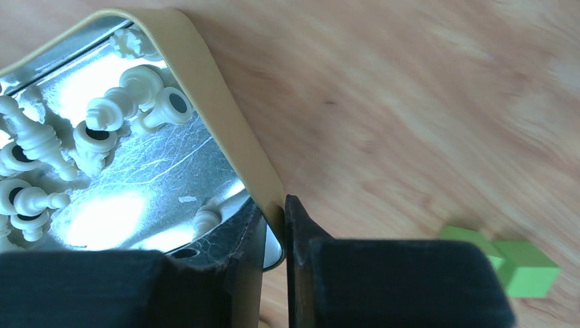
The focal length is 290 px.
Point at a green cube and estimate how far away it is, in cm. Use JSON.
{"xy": [528, 272], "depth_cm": 17.2}
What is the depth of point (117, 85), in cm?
13.6
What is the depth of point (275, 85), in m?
0.146
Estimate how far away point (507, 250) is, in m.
0.181
